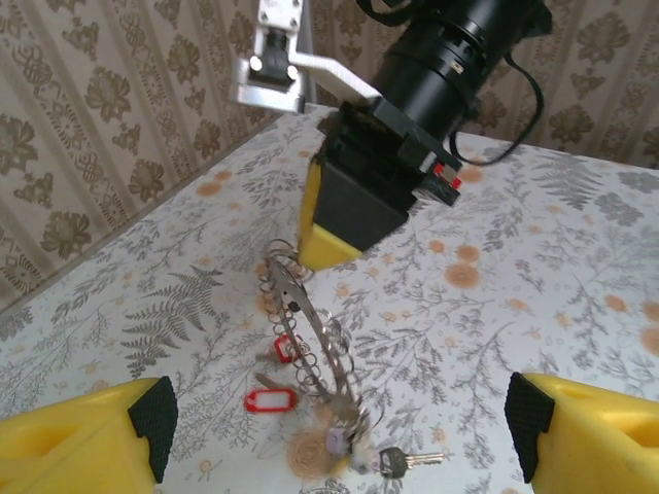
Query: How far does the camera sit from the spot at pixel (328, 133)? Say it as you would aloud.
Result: twenty-four centimetres
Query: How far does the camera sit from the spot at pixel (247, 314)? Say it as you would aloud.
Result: forty-five centimetres
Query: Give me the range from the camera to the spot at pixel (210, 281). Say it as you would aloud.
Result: forty-nine centimetres
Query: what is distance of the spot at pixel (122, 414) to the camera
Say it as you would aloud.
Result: seven centimetres
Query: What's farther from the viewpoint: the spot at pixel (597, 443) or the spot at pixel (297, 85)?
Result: the spot at pixel (297, 85)
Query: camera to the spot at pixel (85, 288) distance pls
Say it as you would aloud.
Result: forty-nine centimetres
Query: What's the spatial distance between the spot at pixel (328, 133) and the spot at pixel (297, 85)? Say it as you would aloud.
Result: four centimetres
